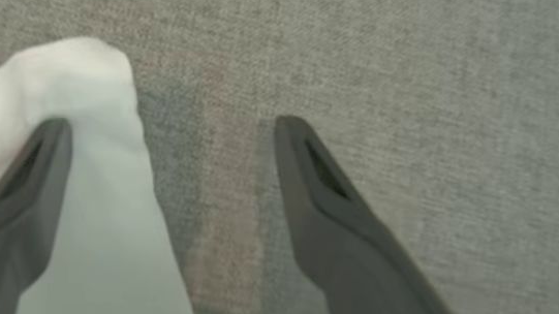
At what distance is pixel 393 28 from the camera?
0.13m

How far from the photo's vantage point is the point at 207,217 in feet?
0.37

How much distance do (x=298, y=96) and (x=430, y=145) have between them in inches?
1.36

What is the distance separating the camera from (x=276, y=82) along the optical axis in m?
0.12

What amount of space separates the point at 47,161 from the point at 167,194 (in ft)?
0.10

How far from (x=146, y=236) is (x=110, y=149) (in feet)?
0.06

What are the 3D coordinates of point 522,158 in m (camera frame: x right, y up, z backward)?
(0.058, 0.000, -0.143)

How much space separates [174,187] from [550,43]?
10.6 cm

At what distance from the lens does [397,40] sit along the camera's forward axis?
131mm

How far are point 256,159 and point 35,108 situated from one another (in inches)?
1.93

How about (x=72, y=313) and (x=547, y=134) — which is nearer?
(x=72, y=313)

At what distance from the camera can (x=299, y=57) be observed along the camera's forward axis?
0.397ft

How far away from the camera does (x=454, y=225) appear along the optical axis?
13.5 cm

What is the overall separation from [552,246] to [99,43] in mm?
119

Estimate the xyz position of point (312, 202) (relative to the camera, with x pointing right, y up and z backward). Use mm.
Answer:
(5, -7, -89)

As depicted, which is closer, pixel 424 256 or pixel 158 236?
pixel 158 236

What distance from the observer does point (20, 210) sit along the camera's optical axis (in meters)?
0.07

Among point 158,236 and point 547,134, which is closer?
point 158,236

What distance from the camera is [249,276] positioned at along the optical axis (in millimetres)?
115

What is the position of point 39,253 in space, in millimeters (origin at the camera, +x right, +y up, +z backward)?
(-39, -17, -80)

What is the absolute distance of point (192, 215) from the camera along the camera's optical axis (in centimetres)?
11.0
